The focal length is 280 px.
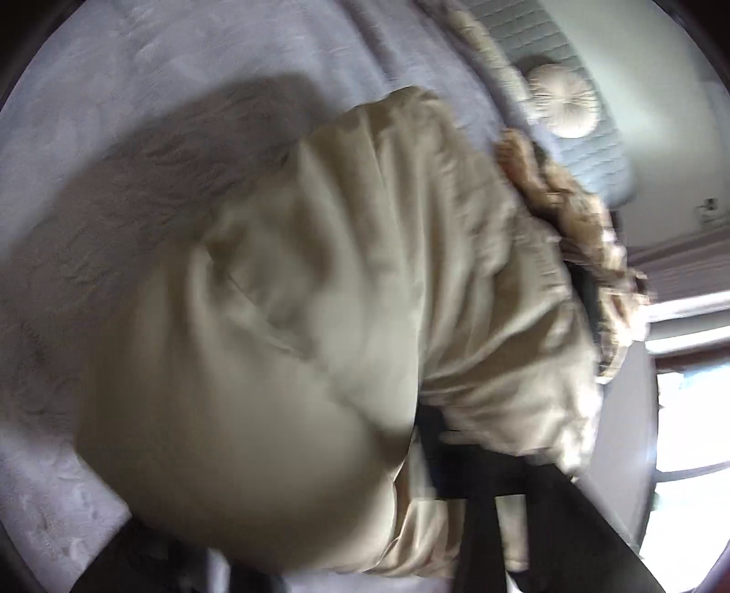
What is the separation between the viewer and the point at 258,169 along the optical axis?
0.12 meters

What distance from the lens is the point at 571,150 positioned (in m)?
0.92

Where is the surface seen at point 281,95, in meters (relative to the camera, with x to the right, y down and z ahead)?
(-0.053, -0.132, 0.128)

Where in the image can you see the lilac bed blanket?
(114,91)

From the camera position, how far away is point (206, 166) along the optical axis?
0.10 m

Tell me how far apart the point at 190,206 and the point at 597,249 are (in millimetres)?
545

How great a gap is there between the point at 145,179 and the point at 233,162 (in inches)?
1.69

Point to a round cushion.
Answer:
(564, 101)

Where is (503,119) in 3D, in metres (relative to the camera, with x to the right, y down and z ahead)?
(0.367, -0.518, 0.562)

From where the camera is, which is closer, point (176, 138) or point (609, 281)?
point (176, 138)

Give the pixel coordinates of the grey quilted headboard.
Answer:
(598, 155)

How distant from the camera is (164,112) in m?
0.08

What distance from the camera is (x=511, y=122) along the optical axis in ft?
1.83

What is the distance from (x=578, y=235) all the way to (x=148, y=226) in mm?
546

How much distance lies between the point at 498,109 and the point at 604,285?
54.4 centimetres

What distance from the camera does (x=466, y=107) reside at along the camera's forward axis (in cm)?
38.1

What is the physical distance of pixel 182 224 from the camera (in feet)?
0.30

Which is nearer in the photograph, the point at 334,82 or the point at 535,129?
the point at 334,82

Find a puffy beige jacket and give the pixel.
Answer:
(320, 319)

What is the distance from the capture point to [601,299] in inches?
15.80

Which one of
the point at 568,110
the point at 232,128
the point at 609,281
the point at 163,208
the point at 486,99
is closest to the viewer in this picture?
the point at 163,208
